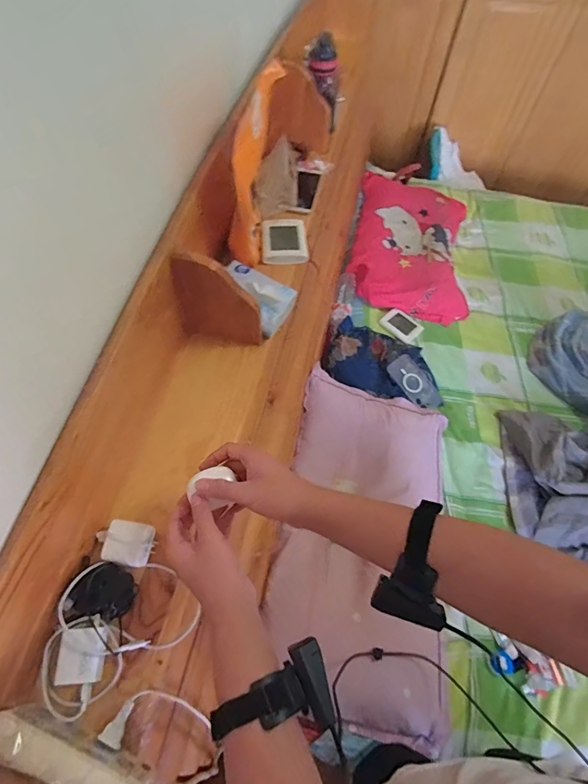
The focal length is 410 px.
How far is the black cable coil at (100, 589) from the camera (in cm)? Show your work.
Opposite edges: (67, 593), (137, 593)
Physical size ≈ 9.0 cm
Size in the image = 137 - 67 = 70 px
Depth = focal length * physical size / size in the image = 410 * 9.0 / 70 = 52.7 cm
